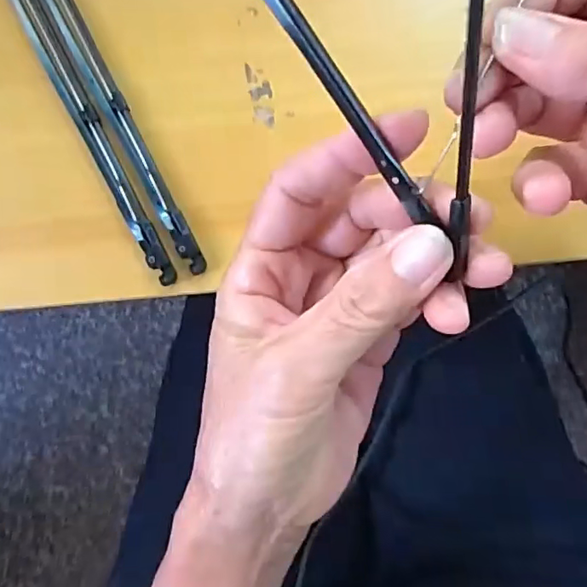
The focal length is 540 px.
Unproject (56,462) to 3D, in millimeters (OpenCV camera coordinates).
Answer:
(-338, 240, 761)

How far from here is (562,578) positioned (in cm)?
33.8

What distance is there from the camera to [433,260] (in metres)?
0.15

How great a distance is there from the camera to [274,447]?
169 mm

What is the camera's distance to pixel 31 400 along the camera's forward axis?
2.476 feet

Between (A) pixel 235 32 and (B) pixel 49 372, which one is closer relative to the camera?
(A) pixel 235 32

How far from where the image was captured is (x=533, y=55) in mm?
146

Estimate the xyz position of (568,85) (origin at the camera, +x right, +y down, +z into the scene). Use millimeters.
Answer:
(72, -55, 145)

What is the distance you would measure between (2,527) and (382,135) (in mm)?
823

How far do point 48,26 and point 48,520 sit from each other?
712 mm

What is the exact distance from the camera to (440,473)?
363 mm

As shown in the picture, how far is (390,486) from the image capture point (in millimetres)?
366

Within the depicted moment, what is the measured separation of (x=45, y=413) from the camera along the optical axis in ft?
2.49

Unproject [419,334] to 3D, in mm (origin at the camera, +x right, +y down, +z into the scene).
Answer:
(85, 27, 377)

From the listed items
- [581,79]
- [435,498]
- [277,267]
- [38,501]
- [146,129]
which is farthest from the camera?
[38,501]

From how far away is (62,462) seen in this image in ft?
2.50

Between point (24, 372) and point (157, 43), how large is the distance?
25.85 inches

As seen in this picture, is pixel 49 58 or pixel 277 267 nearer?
pixel 277 267

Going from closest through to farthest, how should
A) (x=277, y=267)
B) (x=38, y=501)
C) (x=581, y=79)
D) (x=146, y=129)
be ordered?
1. (x=581, y=79)
2. (x=277, y=267)
3. (x=146, y=129)
4. (x=38, y=501)

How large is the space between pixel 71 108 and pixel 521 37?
0.610ft

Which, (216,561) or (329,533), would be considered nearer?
(216,561)

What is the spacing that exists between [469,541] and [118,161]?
11.89 inches

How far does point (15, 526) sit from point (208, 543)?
2.313ft
